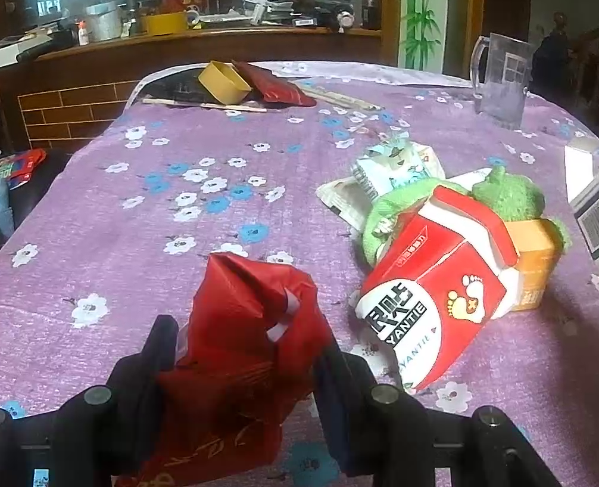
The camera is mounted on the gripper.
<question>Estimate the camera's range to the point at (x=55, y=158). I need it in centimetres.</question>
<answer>~83.9 cm.</answer>
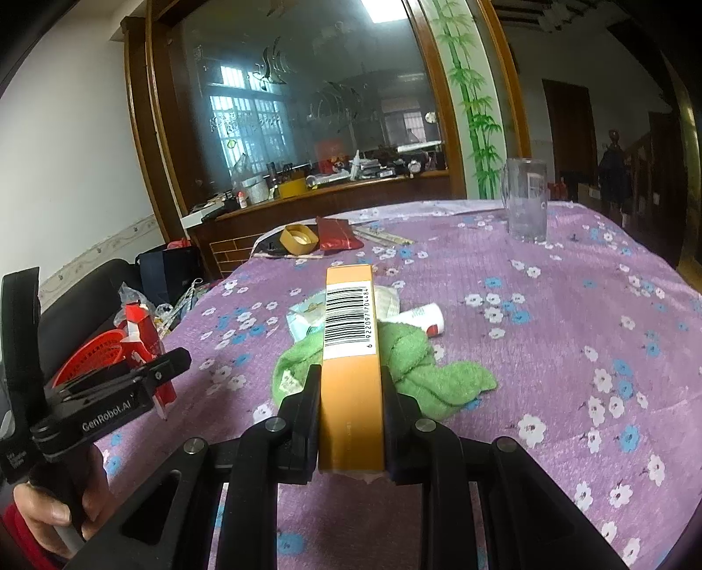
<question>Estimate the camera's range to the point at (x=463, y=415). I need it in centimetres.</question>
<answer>~17.4 cm.</answer>
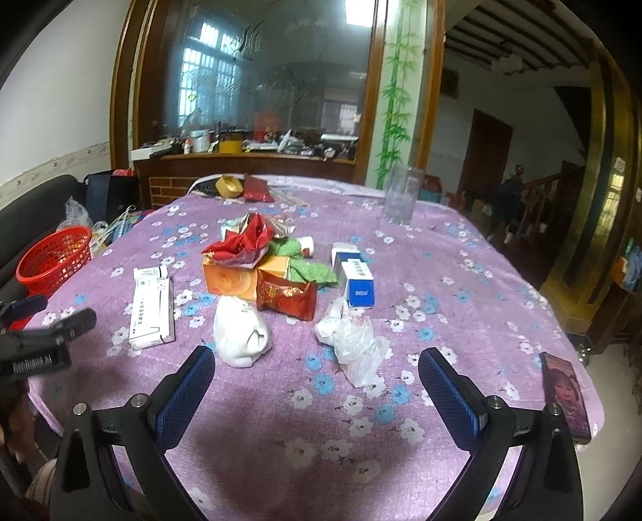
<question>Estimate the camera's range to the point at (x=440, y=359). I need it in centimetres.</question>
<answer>~9.1 cm.</answer>
